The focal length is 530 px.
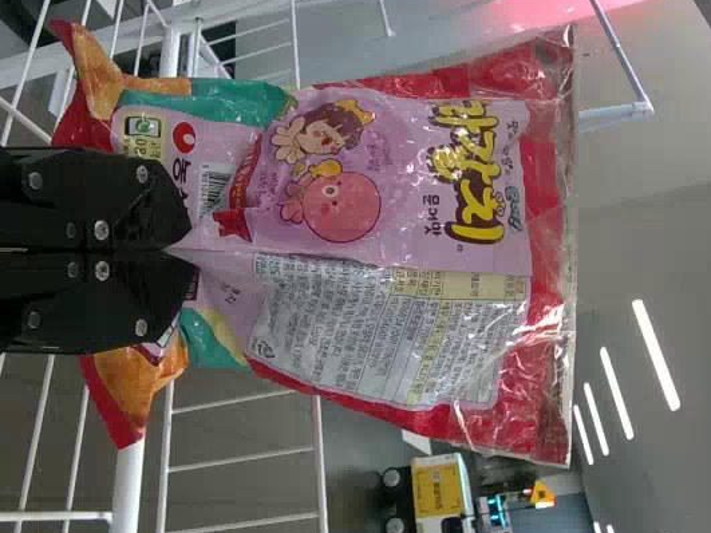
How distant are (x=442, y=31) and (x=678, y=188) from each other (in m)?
0.85

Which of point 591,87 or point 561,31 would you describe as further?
point 591,87

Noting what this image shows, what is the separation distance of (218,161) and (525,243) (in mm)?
116

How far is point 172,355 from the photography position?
7.41 inches

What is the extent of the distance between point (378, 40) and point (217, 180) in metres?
1.60

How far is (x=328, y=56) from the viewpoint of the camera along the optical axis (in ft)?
5.59

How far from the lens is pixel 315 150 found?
0.18 metres

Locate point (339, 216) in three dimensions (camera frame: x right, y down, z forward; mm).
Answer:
(-5, -16, 167)

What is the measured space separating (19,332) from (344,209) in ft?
0.30

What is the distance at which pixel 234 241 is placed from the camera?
0.539 ft

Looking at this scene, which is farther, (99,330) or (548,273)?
(548,273)

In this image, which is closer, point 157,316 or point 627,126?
point 157,316

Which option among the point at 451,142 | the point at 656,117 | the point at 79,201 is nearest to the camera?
the point at 79,201

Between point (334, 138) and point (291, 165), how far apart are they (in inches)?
0.69

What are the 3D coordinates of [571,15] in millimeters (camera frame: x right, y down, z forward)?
(684, -800, 1618)

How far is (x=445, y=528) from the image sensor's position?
4.03 m

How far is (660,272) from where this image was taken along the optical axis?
5.549 feet

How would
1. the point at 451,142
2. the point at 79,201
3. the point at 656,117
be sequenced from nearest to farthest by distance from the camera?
1. the point at 79,201
2. the point at 451,142
3. the point at 656,117

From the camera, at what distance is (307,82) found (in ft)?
5.77

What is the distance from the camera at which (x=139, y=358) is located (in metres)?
0.18

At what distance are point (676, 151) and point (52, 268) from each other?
1494 mm

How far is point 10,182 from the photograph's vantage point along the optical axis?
0.377 ft

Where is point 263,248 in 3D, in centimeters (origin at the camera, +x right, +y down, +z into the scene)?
(-2.9, -0.6, 16.5)
